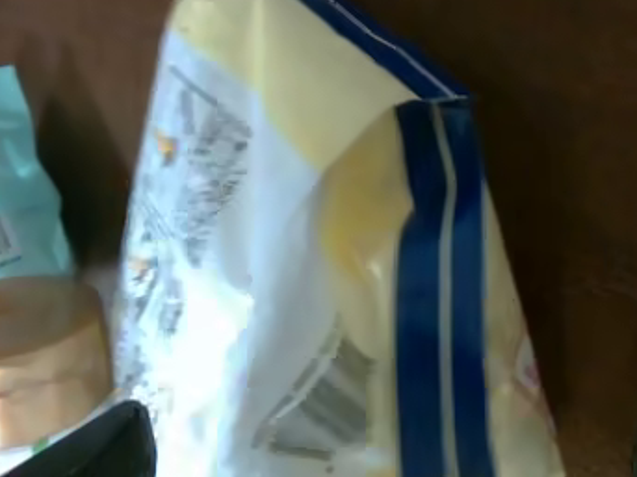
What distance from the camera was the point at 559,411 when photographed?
0.380 ft

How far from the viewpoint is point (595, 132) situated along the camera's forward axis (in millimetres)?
106

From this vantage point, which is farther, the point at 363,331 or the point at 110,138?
the point at 110,138

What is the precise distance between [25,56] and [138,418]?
0.680 feet

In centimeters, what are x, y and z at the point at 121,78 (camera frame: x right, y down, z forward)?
(-6.5, -5.4, 20.9)

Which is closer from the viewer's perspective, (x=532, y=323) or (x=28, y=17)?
(x=532, y=323)

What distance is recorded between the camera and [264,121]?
9.8cm

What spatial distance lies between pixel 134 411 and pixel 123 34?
0.151 m

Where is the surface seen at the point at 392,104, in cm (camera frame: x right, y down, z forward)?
(1.2, -2.1, 9.1)

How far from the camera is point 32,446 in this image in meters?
0.176

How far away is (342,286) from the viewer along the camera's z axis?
0.303ft

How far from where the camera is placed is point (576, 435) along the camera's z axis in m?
0.114

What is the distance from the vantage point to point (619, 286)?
106mm

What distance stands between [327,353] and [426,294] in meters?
0.018

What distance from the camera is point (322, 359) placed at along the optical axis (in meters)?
0.094

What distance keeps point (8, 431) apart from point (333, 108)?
0.136m

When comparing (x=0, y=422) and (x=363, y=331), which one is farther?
(x=0, y=422)

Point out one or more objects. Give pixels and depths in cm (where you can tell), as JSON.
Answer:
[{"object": "striped bag", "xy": [342, 257], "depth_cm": 9.2}, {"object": "barcode", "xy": [325, 403]}]
